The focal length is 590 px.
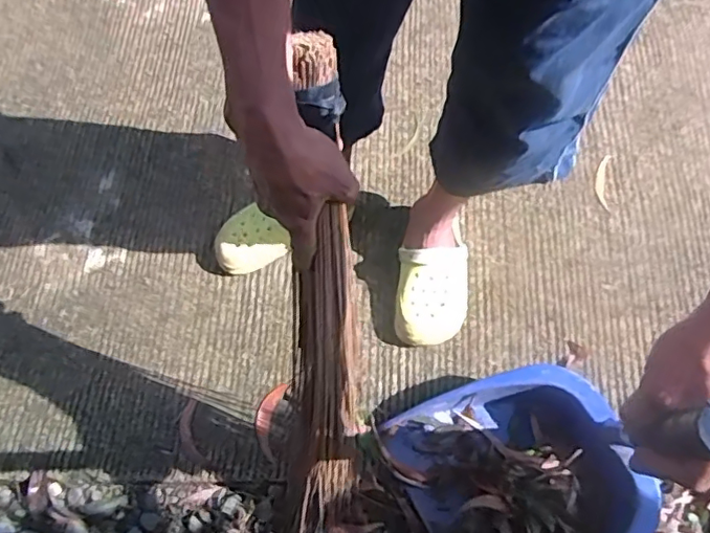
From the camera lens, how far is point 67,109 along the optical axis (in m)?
1.13

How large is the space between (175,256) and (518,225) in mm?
586

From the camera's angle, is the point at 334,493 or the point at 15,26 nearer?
the point at 334,493

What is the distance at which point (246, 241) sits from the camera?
0.94 meters

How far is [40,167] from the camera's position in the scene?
3.507ft

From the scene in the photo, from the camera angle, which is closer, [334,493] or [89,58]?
[334,493]

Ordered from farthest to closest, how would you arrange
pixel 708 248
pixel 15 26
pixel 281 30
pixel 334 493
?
pixel 15 26 → pixel 708 248 → pixel 334 493 → pixel 281 30

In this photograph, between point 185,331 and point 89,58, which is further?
point 89,58

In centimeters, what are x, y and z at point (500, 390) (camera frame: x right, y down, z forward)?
(20.0, 17.2, 82.3)

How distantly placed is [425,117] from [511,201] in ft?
0.75

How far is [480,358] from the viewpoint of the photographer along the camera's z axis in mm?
910

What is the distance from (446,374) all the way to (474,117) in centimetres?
39.1

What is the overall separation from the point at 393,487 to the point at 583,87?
56.4cm

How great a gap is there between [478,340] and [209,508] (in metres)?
0.47

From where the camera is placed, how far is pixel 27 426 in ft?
2.85

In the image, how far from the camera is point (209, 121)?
1.10 metres

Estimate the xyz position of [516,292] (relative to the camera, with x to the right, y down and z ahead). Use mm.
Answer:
(259, 43, 962)

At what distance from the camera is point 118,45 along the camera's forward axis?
1.20 m

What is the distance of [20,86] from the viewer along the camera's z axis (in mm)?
1157

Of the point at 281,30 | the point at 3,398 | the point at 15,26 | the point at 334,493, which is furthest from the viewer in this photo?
the point at 15,26

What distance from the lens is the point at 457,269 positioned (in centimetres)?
93.3

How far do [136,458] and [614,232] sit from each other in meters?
0.84

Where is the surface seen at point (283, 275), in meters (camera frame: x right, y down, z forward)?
(-0.119, 0.016, 0.965)
